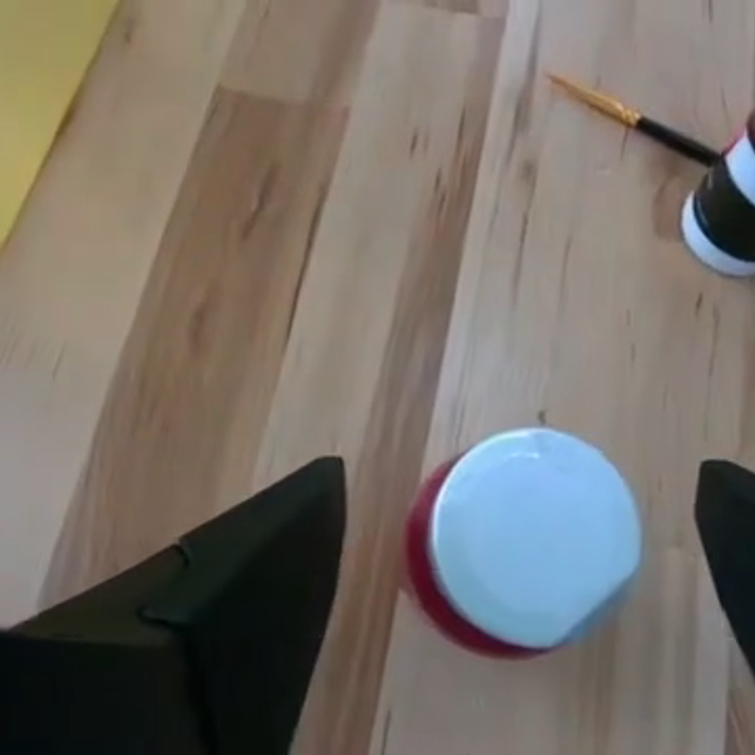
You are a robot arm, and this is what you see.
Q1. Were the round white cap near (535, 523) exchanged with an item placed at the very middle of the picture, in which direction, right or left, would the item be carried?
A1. right

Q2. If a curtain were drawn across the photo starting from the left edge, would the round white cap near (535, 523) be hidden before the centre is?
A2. no

